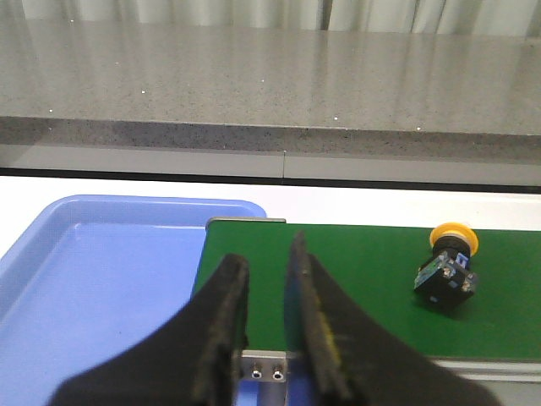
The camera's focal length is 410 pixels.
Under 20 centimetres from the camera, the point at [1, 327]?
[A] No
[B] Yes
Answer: [A] No
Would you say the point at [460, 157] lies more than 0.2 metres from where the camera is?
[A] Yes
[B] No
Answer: [A] Yes
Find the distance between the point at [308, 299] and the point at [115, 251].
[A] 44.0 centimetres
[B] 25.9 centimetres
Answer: [A] 44.0 centimetres
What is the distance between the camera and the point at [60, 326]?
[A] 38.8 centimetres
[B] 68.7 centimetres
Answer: [A] 38.8 centimetres
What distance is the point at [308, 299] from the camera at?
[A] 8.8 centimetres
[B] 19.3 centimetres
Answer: [A] 8.8 centimetres
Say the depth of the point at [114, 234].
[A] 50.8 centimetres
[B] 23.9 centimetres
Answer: [A] 50.8 centimetres
